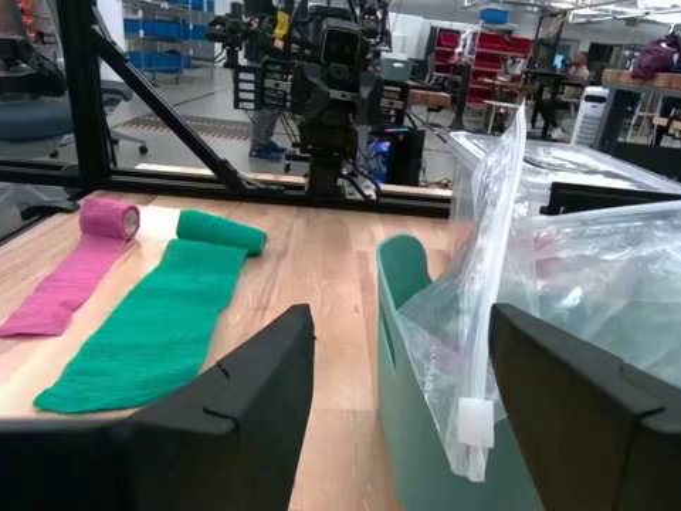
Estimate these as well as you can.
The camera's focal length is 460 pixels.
Which of pixel 507,486 and pixel 165,320 is the camera farther from?
Pixel 165,320.
How far off is pixel 193,77 from whoever took this picture? Measure in metres. Round it.
4.83 meters.
Distance of pixel 336,341 from the lens? Measure in metres. Round it.
0.41 meters.
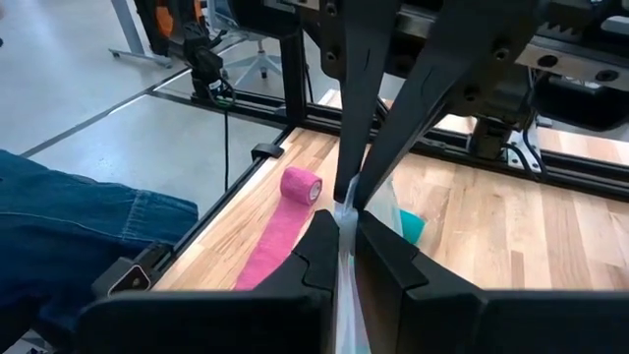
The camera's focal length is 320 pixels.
Which of pixel 67,217 and pixel 548,62 is the camera farther from?
Pixel 67,217.
How far off is pixel 433,29 from whoever took this picture? Measure in metres. Round it.
0.10 meters.
Distance of pixel 600,156 from the lens? Measure in metres. Round it.
0.57 meters.
